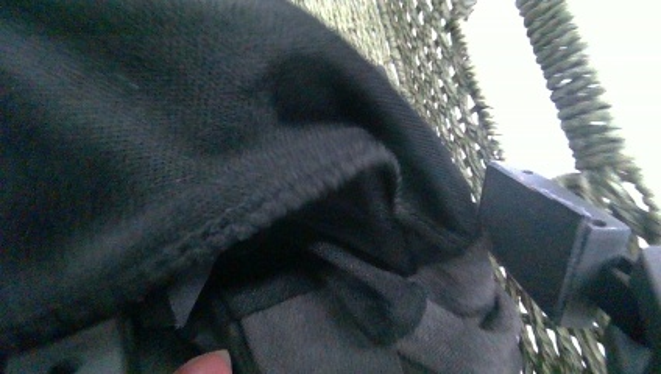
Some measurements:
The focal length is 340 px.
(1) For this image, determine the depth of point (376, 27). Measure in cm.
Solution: 22.1 cm
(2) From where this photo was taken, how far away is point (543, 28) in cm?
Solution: 10.6 cm
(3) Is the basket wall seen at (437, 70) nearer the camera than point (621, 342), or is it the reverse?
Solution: Point (621, 342)
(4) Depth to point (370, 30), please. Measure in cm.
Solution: 22.0 cm
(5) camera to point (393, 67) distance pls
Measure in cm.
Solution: 21.4 cm
